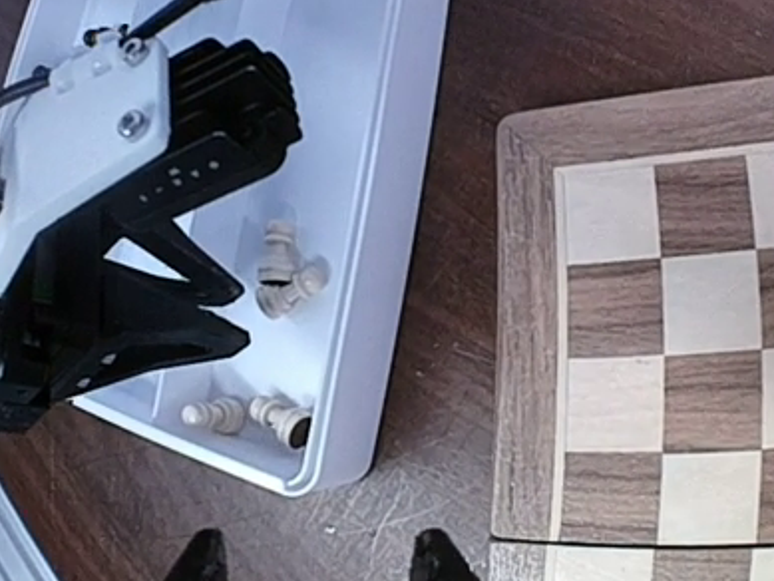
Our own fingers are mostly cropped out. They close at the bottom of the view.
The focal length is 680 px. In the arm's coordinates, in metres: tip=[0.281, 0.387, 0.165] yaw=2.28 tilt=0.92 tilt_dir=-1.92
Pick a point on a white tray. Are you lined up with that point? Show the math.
White tray: pixel (349, 2)
Going straight down, the gripper lands at: (537, 487)
Offset right in the image ≈ -0.067 m
Offset up in the image ≈ 0.212 m
Image right, in the arm's axes = (cos(yaw), sin(yaw)) = (cos(2.28), sin(2.28)) = (-0.651, 0.759)
Image up, in the arm's axes = (-sin(yaw), cos(yaw)) = (-0.759, -0.651)
Move = offset right · image right + offset up · image up = -0.067 · (-0.651, 0.759) + 0.212 · (-0.759, -0.651) = (-0.117, -0.189) m
New position = tip + move = (0.281, 0.387) + (-0.117, -0.189) = (0.164, 0.198) m
Length of the move = √((-0.117)² + (-0.189)²) = 0.222 m
Lined up (within 0.02 m)? 0.222 ≥ 0.02, so no
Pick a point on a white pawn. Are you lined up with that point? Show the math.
White pawn: pixel (221, 416)
Going straight down, the gripper lands at: (537, 487)
Offset right in the image ≈ -0.134 m
Offset up in the image ≈ 0.029 m
Image right, in the arm's axes = (cos(yaw), sin(yaw)) = (cos(2.28), sin(2.28)) = (-0.651, 0.759)
Image up, in the arm's axes = (-sin(yaw), cos(yaw)) = (-0.759, -0.651)
Move = offset right · image right + offset up · image up = -0.134 · (-0.651, 0.759) + 0.029 · (-0.759, -0.651) = (0.065, -0.121) m
New position = tip + move = (0.281, 0.387) + (0.065, -0.121) = (0.346, 0.266) m
Length of the move = √(0.065² + (-0.121)²) = 0.137 m
Lined up (within 0.02 m)? 0.137 ≥ 0.02, so no
